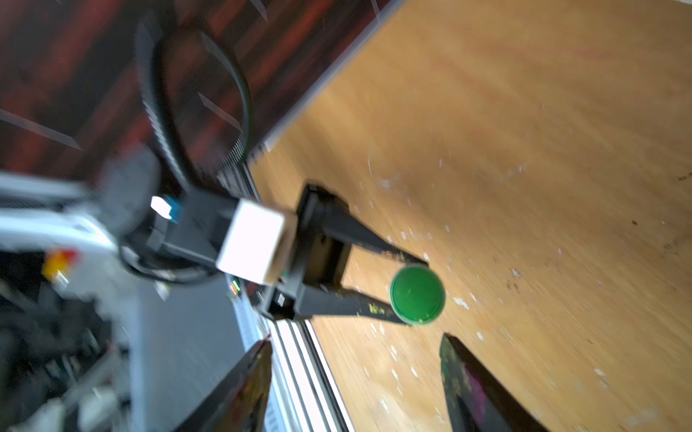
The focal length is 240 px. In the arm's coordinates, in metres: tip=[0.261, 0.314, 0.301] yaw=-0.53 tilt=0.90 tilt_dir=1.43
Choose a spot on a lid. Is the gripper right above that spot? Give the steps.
Lid: pixel (416, 294)
Where the gripper would land: (440, 321)
Gap right in the picture ≈ 0.017 m, after correcting for the viewing angle (in raw pixels, the point is left of the landing spot)
Gap up in the picture ≈ 0.023 m
Picture right, in the arm's axes = (cos(yaw), sin(yaw)) = (cos(-0.53), sin(-0.53)) = (0.863, -0.506)
Picture up, in the arm's axes = (-sin(yaw), cos(yaw)) = (0.506, 0.863)
Move = gap right · picture right + gap up · picture up = 0.017 · (0.863, -0.506) + 0.023 · (0.506, 0.863) = (0.026, 0.011) m
New position = tip + move = (0.261, 0.314) + (0.026, 0.011) = (0.287, 0.325) m
Length of the move = √(0.026² + 0.011²) = 0.028 m
Lined up (within 0.02 m)? 0.028 ≥ 0.02, so no
